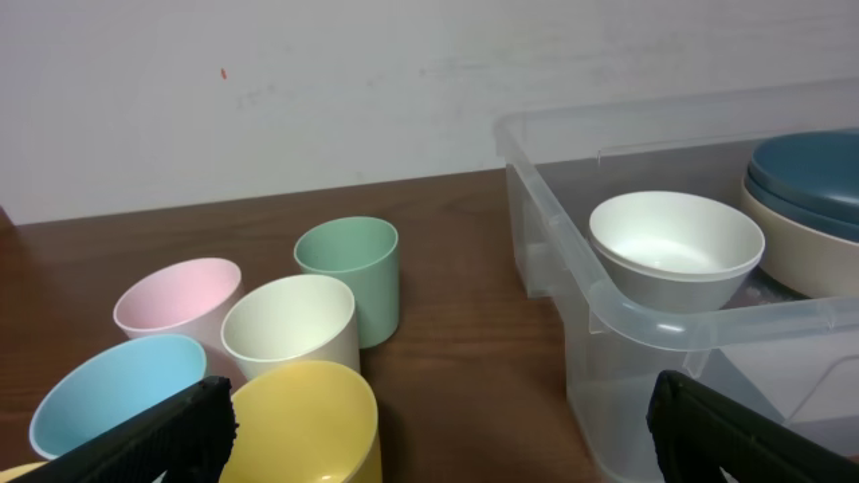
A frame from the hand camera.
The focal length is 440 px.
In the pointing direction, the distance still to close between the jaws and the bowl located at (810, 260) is 0.193 meters.
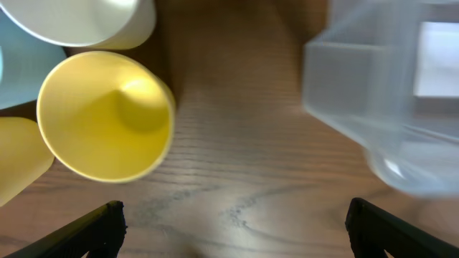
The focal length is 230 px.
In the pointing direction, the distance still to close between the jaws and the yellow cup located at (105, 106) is 0.111 meters.
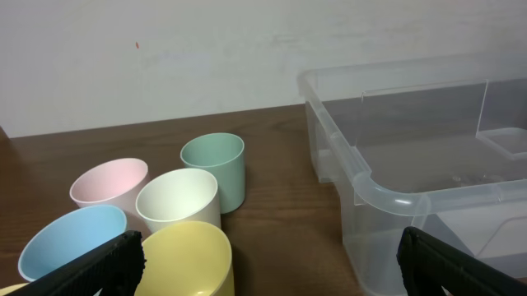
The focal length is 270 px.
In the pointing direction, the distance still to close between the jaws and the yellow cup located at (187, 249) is 0.095 meters.
